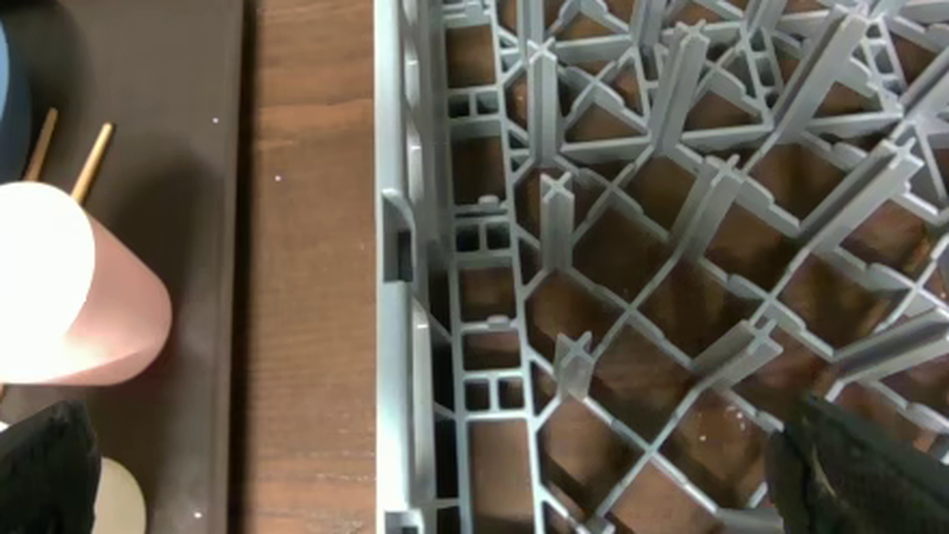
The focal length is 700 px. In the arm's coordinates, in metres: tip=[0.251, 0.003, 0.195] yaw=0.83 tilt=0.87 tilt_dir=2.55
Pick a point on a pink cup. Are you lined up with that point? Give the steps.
Pink cup: at (35, 302)
Spot straight below the gripper: (516, 499)
Gap right in the image ≈ -0.164 m
Gap up in the image ≈ 0.064 m
Image right, in the arm's axes = (cos(yaw), sin(yaw)) = (cos(0.83), sin(0.83)) = (0.675, 0.738)
Image up, in the arm's axes = (-sin(yaw), cos(yaw)) = (-0.738, 0.675)
Move = gap right · image right + gap up · image up = -0.164 · (0.675, 0.738) + 0.064 · (-0.738, 0.675) = (-0.158, -0.078) m
Goal = tip + move = (0.251, 0.003) + (-0.158, -0.078) = (0.093, -0.075) m
Distance to move = √((-0.158)² + (-0.078)²) = 0.176 m
Lined up (within 0.02 m)? 0.176 ≥ 0.02, so no
